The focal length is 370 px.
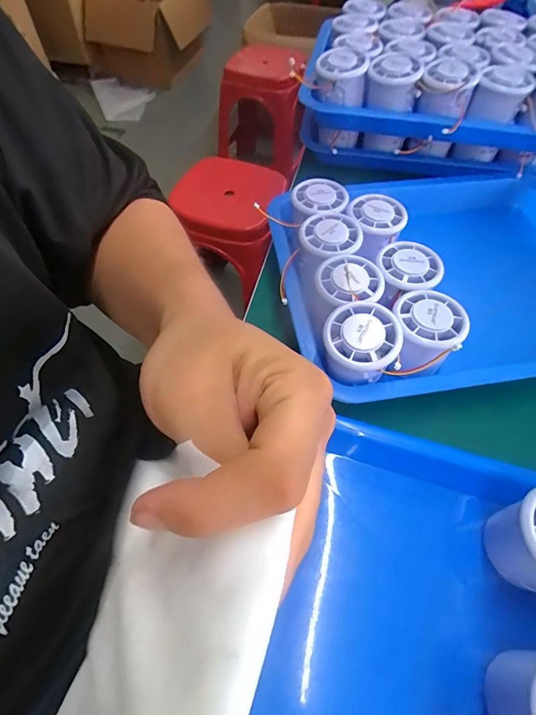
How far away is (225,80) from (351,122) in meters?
1.313

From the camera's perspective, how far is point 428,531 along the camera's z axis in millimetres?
262

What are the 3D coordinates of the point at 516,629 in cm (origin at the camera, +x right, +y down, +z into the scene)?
(15.1, 16.6, 22.5)

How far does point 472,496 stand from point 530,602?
6.6 centimetres

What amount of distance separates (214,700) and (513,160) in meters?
0.562

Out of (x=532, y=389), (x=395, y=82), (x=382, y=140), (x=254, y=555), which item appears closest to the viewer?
(x=254, y=555)

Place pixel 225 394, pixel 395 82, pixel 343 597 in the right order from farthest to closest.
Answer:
pixel 395 82
pixel 343 597
pixel 225 394

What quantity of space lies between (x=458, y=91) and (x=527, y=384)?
306 mm

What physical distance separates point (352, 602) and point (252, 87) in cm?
157.8

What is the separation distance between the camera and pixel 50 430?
275mm

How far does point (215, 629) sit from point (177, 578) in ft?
0.069

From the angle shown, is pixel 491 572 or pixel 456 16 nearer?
pixel 491 572

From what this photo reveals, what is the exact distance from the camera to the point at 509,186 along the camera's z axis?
434mm

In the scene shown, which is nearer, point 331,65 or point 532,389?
point 532,389

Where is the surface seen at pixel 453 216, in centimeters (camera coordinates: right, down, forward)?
(22.1, -16.8, 44.4)

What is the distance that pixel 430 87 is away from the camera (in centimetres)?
38.4

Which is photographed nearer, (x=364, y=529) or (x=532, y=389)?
(x=364, y=529)

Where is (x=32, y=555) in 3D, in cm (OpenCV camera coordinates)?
(-15.8, 13.3, 25.2)

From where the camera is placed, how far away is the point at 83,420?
30.0cm

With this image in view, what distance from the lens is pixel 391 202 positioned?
0.366m

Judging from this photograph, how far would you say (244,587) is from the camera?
0.354 ft

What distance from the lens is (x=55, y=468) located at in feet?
0.884

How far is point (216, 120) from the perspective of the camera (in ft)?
5.311
